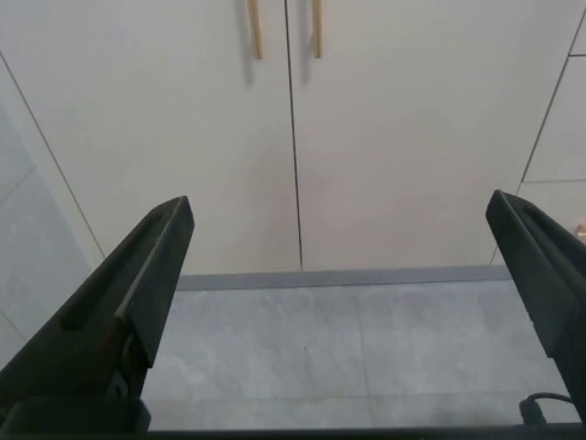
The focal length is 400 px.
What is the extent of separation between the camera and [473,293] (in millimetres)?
927

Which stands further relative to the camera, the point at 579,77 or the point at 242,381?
the point at 242,381

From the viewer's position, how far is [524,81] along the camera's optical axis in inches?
23.51

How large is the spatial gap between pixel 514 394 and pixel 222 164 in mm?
715

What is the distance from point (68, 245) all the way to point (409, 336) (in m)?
0.722

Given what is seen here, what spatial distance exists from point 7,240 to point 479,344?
2.947 ft

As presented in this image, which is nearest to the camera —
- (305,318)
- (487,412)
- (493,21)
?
(493,21)

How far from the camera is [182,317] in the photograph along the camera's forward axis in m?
0.928

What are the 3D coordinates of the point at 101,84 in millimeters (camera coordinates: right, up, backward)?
(-285, 201, -601)

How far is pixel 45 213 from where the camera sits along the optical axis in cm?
70.3

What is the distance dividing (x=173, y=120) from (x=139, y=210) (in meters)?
0.208

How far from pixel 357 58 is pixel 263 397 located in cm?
63.7

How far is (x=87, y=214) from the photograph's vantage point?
757mm

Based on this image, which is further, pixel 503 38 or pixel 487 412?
pixel 487 412

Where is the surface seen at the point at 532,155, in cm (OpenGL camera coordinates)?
(43.2, 11.6, -68.7)

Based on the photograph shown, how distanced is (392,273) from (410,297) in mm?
73

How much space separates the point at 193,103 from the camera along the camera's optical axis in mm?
623

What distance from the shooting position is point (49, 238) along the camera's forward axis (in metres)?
0.710

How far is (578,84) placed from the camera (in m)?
0.604

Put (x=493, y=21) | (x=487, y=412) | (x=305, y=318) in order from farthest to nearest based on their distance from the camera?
(x=305, y=318) > (x=487, y=412) > (x=493, y=21)

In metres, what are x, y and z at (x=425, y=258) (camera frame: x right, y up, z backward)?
(0.293, -0.085, -0.858)

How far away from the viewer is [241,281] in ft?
3.166

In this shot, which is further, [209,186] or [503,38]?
[209,186]
